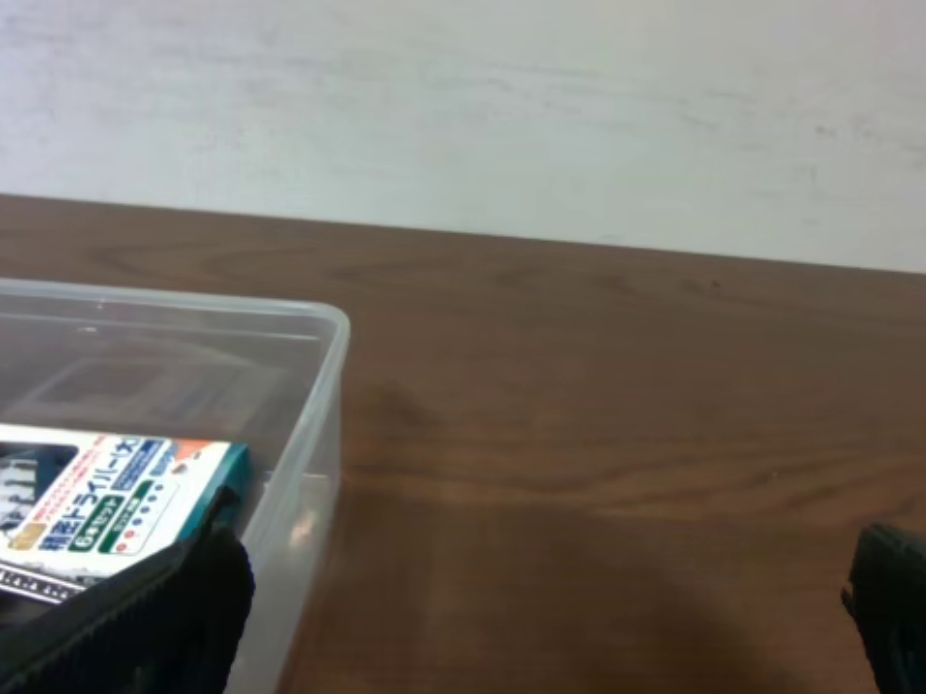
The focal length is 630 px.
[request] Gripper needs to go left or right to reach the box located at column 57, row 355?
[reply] I'd say left.
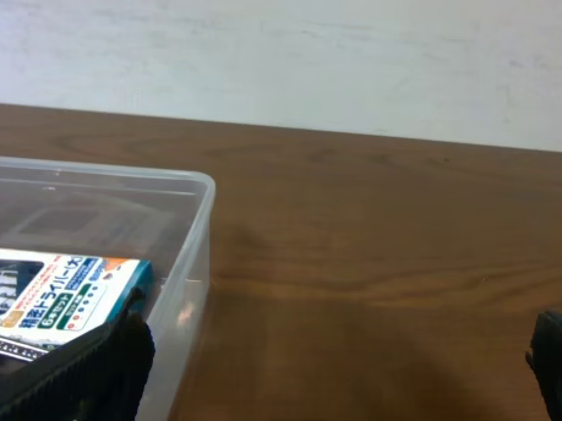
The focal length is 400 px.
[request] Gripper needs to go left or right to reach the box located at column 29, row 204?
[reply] I'd say left.
